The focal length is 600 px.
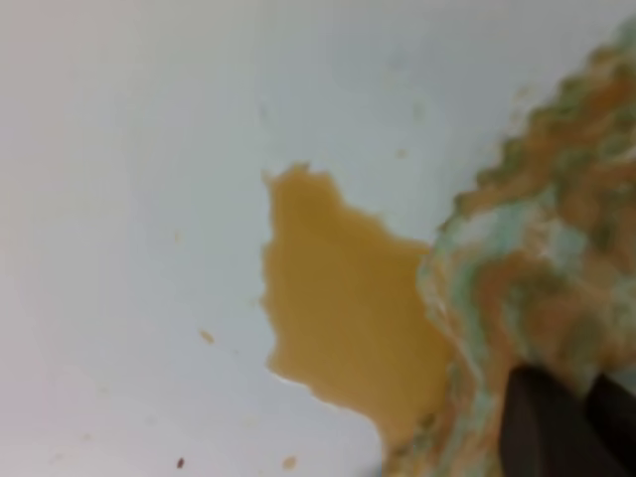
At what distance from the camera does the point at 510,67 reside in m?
0.161

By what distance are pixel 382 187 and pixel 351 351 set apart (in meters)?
0.047

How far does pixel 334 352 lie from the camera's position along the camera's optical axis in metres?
0.171

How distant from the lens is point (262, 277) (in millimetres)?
175

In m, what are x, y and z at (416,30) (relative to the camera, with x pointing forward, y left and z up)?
(0.166, -0.030, 0.062)

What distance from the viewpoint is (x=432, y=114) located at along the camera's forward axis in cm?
16.5

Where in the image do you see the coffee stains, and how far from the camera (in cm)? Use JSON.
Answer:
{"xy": [338, 319], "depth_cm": 17.1}

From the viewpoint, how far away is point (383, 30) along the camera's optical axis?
0.550 feet

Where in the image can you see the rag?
(526, 268)

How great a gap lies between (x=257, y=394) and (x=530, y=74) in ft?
0.377

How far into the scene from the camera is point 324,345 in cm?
17.2

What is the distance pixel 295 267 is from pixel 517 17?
9.0cm

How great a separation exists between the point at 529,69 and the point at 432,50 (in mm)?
26

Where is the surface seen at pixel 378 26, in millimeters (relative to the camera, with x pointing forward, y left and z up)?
(168, -20, 63)

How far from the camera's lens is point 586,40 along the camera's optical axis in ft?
0.513

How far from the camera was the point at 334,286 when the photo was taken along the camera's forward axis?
6.74 inches
